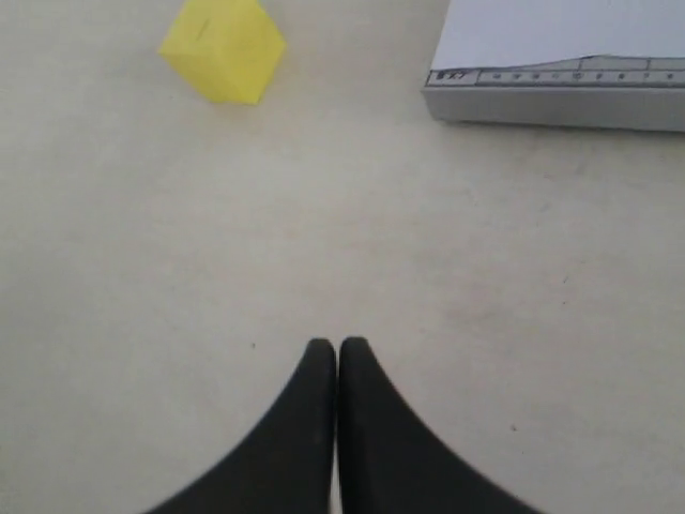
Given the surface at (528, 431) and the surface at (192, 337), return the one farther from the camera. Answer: the surface at (192, 337)
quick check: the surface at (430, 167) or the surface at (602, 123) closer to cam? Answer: the surface at (602, 123)
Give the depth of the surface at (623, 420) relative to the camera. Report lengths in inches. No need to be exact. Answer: 9 inches
